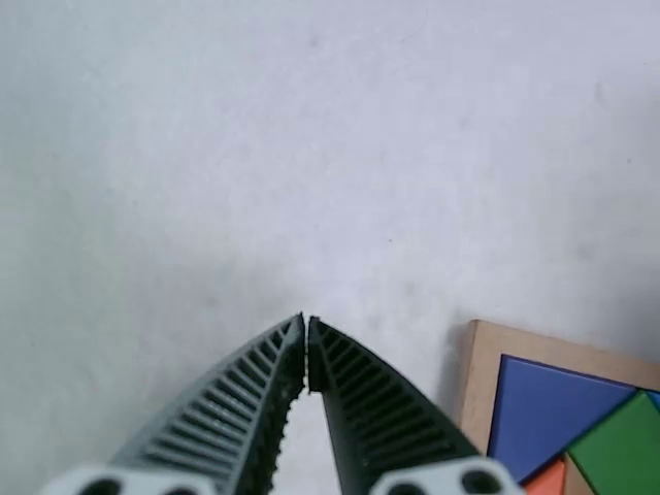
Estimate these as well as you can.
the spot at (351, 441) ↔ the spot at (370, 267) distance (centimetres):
7.7
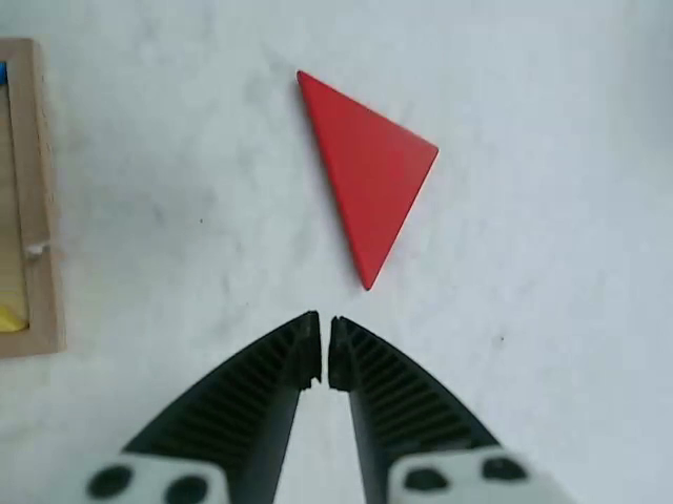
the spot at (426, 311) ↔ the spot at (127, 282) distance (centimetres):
13.0
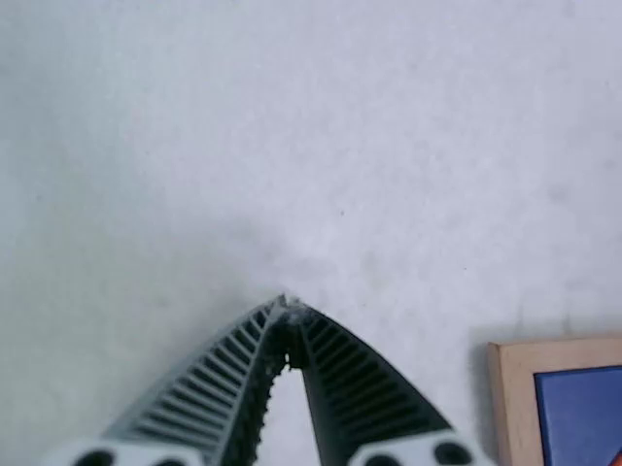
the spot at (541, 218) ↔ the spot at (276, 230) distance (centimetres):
8.6
